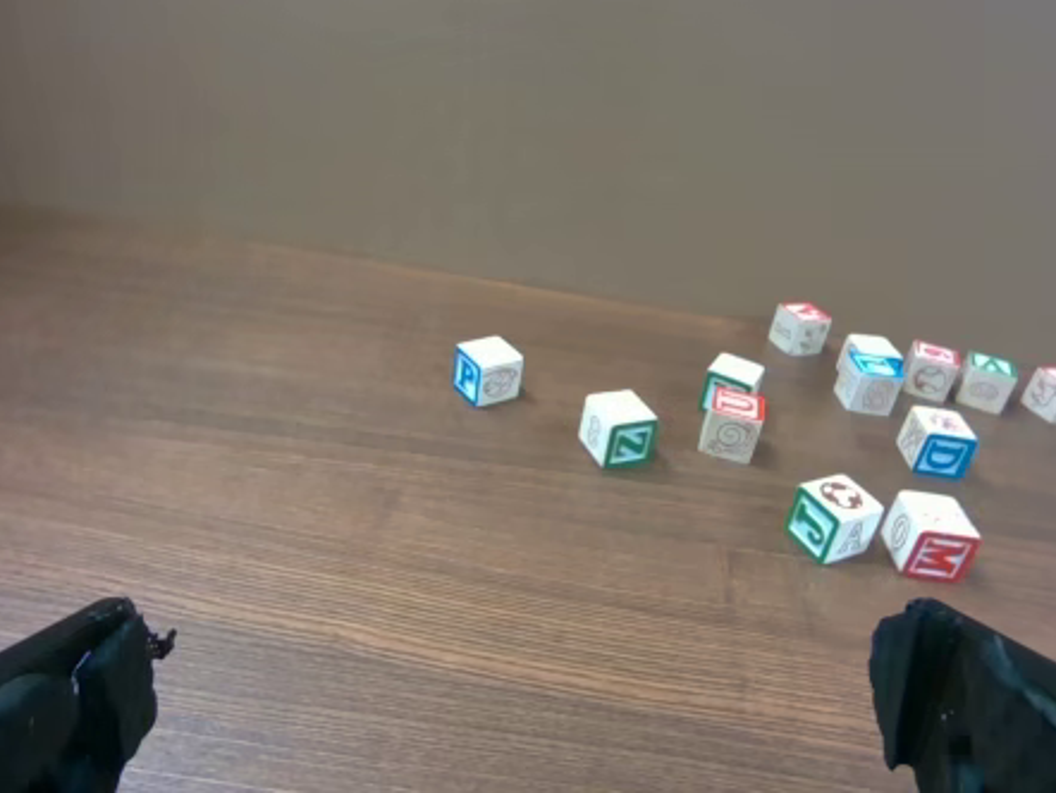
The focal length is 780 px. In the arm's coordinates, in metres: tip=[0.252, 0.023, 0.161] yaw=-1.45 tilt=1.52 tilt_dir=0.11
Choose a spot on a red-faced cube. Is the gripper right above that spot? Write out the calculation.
Red-faced cube: pixel (932, 538)
Where the gripper would land: below the picture
Offset right in the picture ≈ 0.218 m
Offset up in the picture ≈ 0.219 m
Picture right, in the arm's axes = (cos(yaw), sin(yaw)) = (cos(-1.45), sin(-1.45)) = (0.121, -0.993)
Picture up, in the arm's axes = (-sin(yaw), cos(yaw)) = (0.993, 0.121)
Move = offset right × picture right + offset up × picture up = 0.218 × (0.121, -0.993) + 0.219 × (0.993, 0.121) = (0.244, -0.190) m
Target = tip + move = (0.252, 0.023) + (0.244, -0.190) = (0.496, -0.167) m
Length of the move = √(0.244² + (-0.190)²) = 0.309 m
Lined up (within 0.02 m)? 0.309 ≥ 0.02, so no
